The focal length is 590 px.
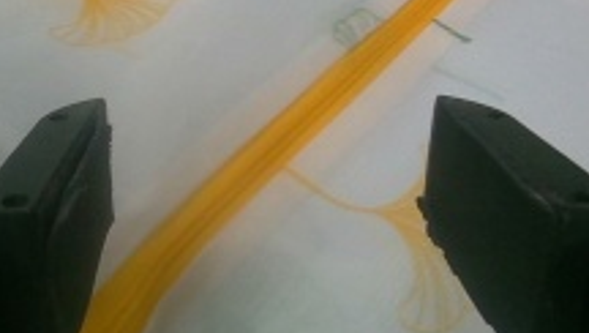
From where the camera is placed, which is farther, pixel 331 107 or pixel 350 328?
pixel 331 107

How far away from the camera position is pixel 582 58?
21.4 centimetres

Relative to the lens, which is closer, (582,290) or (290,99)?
(582,290)

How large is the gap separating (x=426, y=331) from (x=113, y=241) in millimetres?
78

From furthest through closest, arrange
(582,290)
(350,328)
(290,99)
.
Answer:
1. (290,99)
2. (350,328)
3. (582,290)

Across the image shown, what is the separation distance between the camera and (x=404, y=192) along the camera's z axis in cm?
16.8

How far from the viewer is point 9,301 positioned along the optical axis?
0.07 meters

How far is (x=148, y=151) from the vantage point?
157 mm

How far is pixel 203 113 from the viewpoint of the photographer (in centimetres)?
16.7

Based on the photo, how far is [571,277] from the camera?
0.08 meters

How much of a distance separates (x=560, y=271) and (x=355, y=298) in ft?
0.26

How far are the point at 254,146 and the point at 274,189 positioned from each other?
1.4 cm

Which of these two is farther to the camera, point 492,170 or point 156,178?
point 156,178

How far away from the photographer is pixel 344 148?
17.2 centimetres

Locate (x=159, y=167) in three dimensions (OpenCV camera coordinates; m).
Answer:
(-0.036, 0.000, 0.156)

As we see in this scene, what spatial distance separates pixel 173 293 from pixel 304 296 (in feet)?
0.10

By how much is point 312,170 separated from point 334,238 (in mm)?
20

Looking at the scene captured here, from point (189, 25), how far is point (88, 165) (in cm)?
10.9

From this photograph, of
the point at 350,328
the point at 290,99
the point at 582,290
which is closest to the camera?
the point at 582,290

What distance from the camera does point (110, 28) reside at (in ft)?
0.58

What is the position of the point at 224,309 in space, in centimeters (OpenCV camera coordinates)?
(-1.7, 3.3, 14.1)

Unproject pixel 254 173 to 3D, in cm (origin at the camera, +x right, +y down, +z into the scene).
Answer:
(-1.1, 0.2, 16.2)

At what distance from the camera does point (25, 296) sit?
6.8cm
